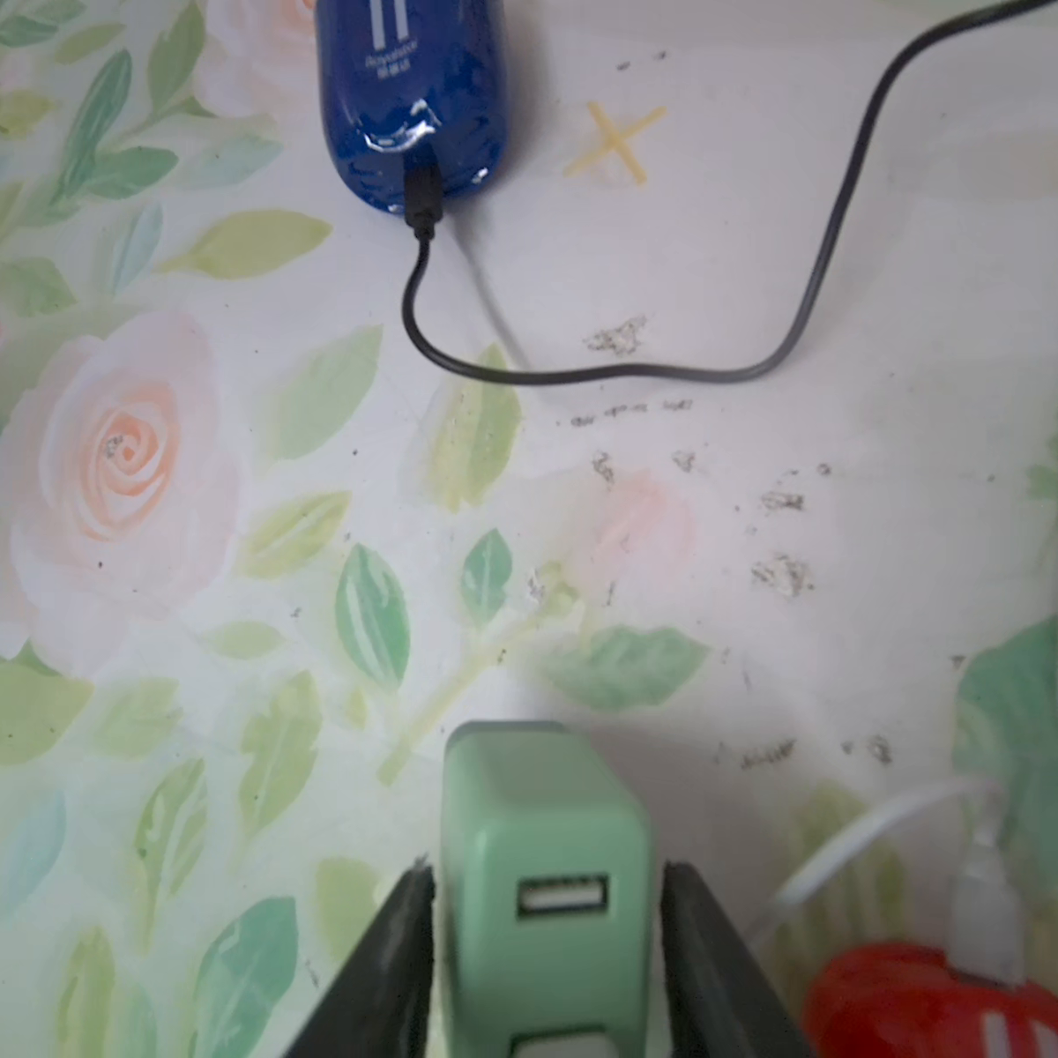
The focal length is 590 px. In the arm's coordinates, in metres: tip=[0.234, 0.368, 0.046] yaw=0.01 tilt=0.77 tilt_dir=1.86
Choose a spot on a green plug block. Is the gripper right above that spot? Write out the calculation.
Green plug block: at (541, 905)
Spot straight below the gripper: (550, 892)
Gap right in the picture ≈ 0.004 m
Gap up in the picture ≈ 0.003 m
Picture right, in the arm's axes = (cos(yaw), sin(yaw)) = (cos(0.01), sin(0.01)) = (1.000, 0.010)
Picture up, in the arm's axes = (-sin(yaw), cos(yaw)) = (-0.010, 1.000)
Move = gap right * picture right + gap up * picture up = 0.004 * (1.000, 0.010) + 0.003 * (-0.010, 1.000) = (0.004, 0.003) m
Goal = tip + move = (0.234, 0.368) + (0.004, 0.003) = (0.238, 0.371) m
Distance to move = sqrt(0.004^2 + 0.003^2) = 0.005 m
Lined up (within 0.02 m)? 0.005 < 0.02, so yes
